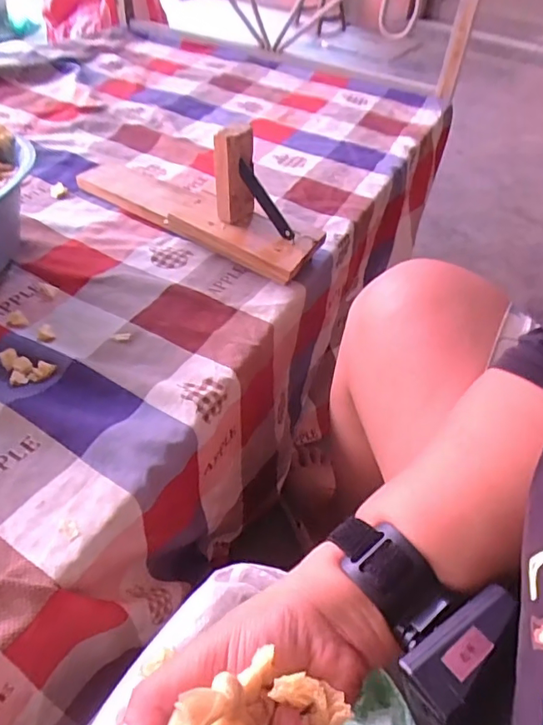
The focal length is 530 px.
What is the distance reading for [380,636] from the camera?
270 mm

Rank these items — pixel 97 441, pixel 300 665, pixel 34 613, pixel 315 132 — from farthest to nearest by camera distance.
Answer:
pixel 315 132
pixel 97 441
pixel 34 613
pixel 300 665

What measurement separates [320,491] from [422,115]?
69.1cm

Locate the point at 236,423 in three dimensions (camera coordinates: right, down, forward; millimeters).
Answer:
(-34, 60, 519)

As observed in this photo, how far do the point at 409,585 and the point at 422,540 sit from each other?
0.080ft

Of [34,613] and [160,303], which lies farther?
[160,303]

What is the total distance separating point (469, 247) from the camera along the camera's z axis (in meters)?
1.314

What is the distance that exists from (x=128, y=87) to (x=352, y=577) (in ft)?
3.175

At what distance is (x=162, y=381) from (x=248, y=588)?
0.186 m

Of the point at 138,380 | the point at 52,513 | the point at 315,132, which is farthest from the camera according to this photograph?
the point at 315,132

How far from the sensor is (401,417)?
0.392 m

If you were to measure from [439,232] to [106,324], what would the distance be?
1134 millimetres

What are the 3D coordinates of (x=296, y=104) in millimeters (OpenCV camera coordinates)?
(43, -456, 938)

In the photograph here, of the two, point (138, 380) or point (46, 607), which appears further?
point (138, 380)

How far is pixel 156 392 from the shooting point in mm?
450

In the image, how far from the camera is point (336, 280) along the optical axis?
2.229 ft

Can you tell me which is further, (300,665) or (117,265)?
(117,265)

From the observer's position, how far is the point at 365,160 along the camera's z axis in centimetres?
80.8

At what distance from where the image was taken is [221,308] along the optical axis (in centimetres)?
53.9

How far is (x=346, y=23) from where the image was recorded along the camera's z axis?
7.582 ft

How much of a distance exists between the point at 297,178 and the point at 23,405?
1.641 ft

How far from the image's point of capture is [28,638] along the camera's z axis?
323 mm

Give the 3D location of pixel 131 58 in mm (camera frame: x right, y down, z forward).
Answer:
(-281, -608, 1062)
